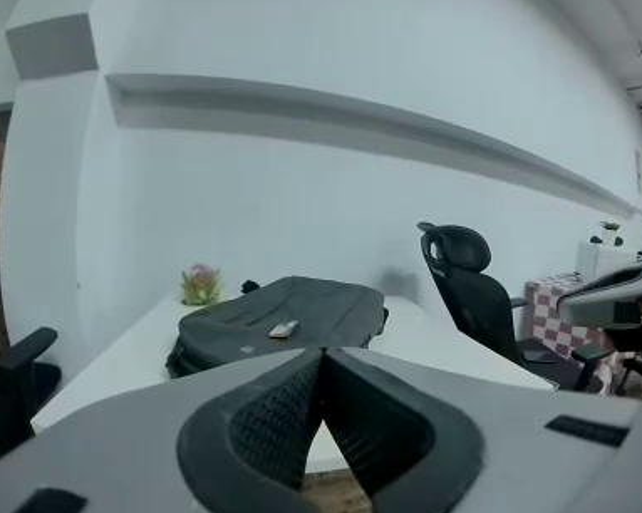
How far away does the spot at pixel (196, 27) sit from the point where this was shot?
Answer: Around 62.7 centimetres.
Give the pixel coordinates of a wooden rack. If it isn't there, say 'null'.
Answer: null
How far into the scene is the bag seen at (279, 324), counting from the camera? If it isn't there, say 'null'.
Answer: Around 52.5 centimetres.
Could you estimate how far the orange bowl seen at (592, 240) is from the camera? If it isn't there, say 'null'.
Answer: null
